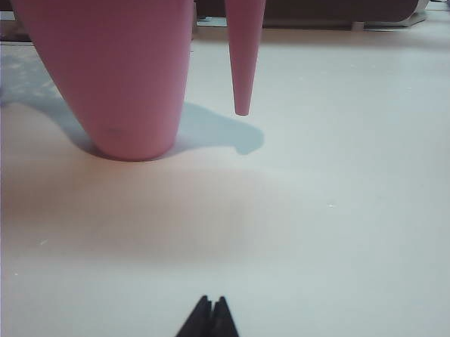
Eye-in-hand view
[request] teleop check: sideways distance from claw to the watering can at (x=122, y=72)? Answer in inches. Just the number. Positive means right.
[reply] -3.4
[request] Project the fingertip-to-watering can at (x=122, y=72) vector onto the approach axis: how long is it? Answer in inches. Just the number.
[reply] 7.5
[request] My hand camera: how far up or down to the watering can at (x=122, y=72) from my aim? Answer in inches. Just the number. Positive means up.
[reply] 0.6
